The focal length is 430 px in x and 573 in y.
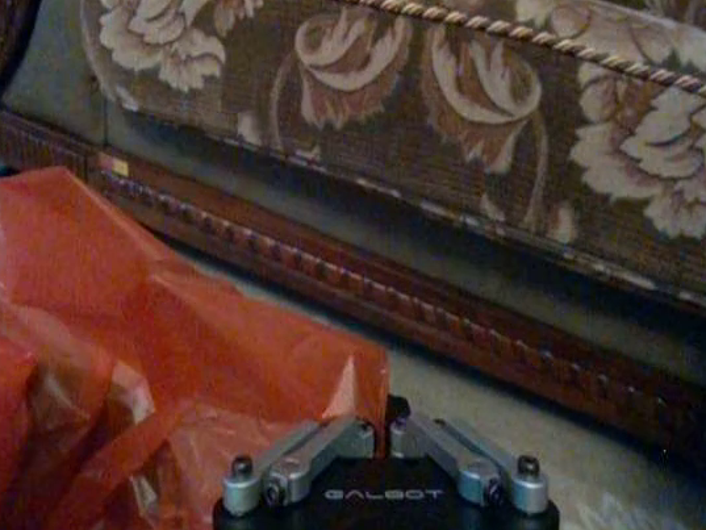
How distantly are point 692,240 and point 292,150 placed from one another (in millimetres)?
461

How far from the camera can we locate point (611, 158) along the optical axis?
0.463 metres

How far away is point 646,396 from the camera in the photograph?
2.042 feet

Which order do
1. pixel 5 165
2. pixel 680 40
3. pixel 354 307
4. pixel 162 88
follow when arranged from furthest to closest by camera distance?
pixel 5 165
pixel 354 307
pixel 162 88
pixel 680 40

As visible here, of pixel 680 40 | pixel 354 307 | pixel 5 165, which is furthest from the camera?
pixel 5 165

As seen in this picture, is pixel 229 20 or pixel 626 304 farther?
pixel 626 304

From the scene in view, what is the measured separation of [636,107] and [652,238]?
10.8 cm

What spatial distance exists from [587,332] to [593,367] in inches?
1.71

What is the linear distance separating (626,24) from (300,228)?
0.467 meters

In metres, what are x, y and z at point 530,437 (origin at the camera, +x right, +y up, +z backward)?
(0.291, -0.212, -0.702)

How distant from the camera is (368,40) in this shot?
496 mm

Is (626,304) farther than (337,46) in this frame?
Yes

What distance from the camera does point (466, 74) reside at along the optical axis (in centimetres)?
48.0

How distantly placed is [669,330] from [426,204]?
14.75 inches

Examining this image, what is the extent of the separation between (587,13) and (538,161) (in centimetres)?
13.3

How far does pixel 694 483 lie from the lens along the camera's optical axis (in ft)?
2.269

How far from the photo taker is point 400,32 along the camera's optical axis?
1.602 feet

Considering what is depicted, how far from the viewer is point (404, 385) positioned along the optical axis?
729 mm

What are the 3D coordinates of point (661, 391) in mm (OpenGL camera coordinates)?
(445, -137, -617)

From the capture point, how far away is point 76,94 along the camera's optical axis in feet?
2.283

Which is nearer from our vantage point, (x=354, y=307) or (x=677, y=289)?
(x=677, y=289)

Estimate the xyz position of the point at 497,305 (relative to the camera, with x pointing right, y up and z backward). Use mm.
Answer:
(217, -46, -643)

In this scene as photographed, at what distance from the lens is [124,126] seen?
0.709m
